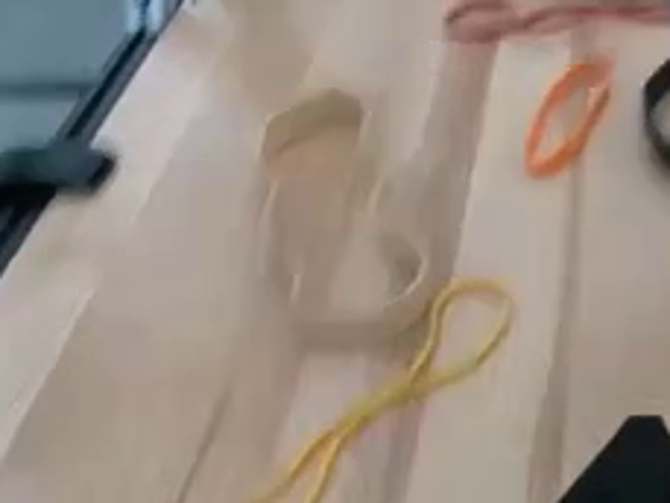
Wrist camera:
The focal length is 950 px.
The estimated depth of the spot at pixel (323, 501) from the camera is 302 mm.
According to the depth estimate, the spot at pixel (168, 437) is 338 mm from the camera.
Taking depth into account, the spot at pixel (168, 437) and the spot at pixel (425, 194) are 139 mm apart.
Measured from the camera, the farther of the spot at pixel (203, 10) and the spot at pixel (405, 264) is the spot at pixel (203, 10).
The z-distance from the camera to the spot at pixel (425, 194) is 398 mm.
